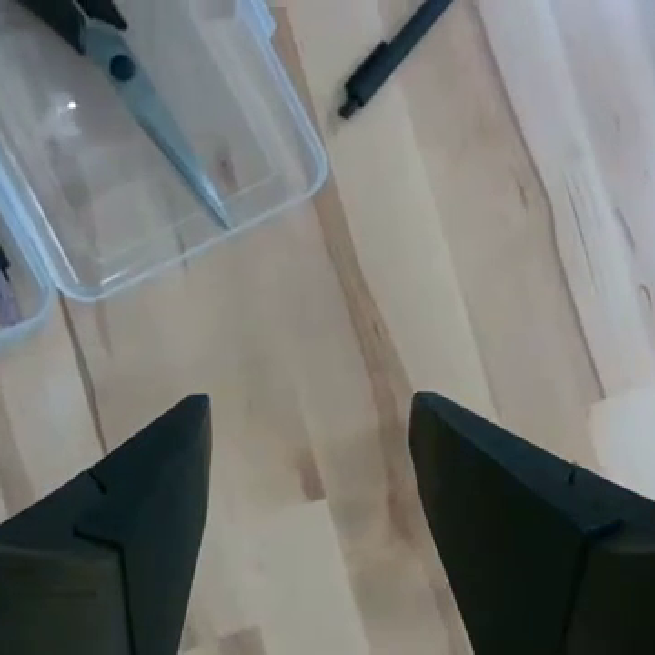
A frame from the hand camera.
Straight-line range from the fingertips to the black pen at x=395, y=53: 0.228 metres.
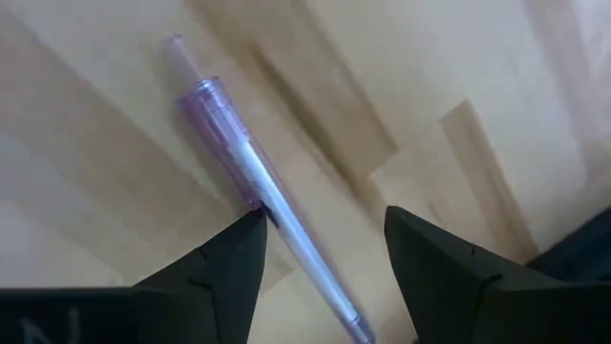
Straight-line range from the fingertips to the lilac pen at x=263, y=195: 0.027 metres.
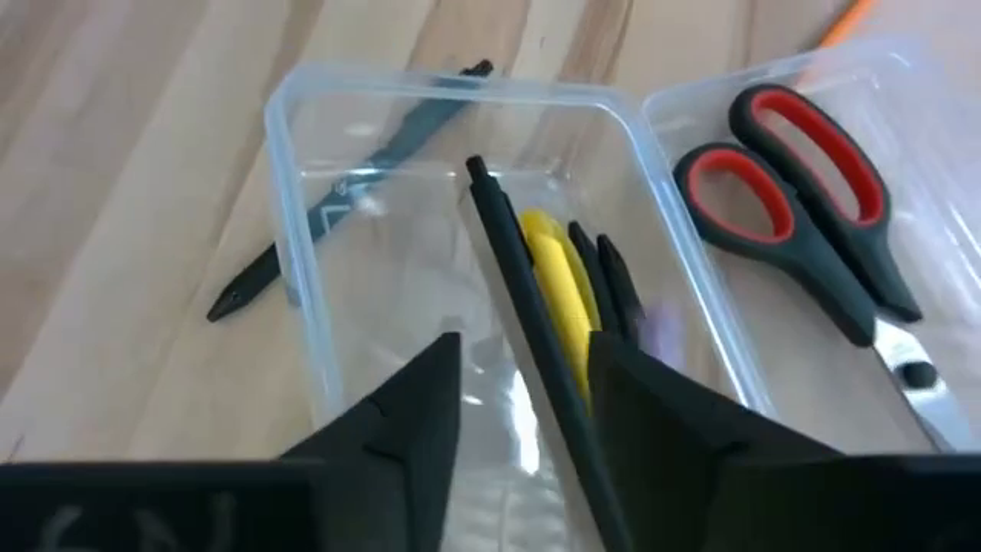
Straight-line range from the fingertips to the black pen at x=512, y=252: 0.062 metres.
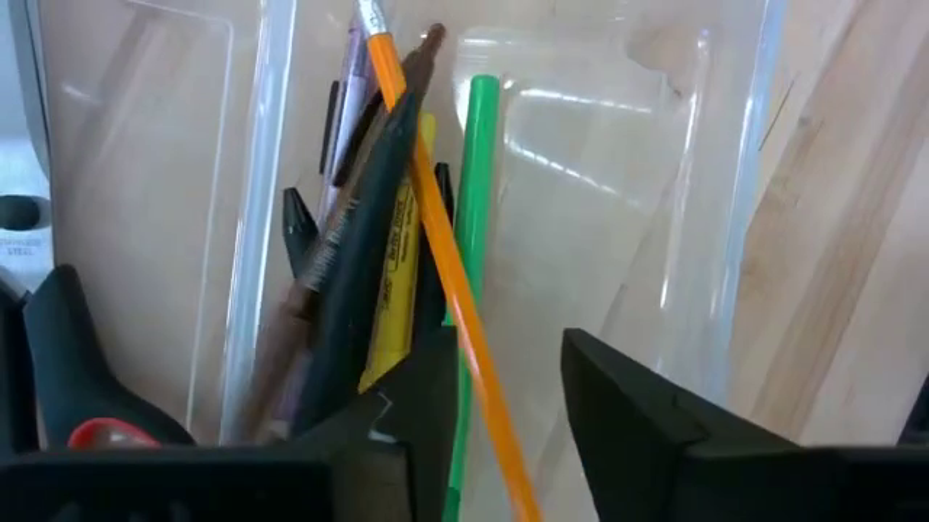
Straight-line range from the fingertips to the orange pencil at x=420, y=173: 0.062 metres.
